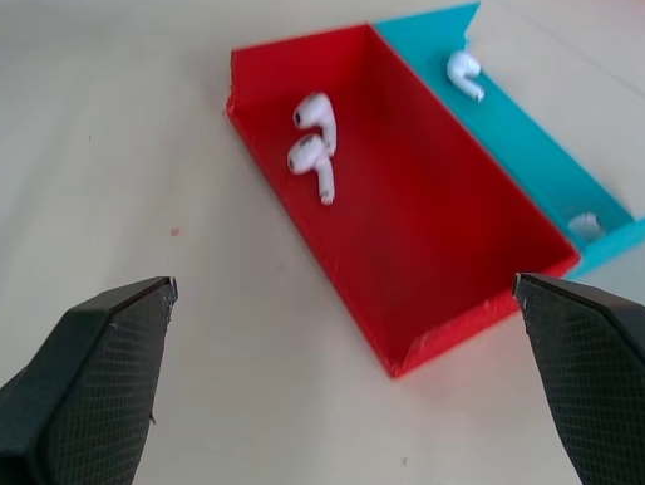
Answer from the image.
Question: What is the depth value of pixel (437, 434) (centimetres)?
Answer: approx. 17.7cm

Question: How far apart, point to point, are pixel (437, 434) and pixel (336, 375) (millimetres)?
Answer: approx. 42mm

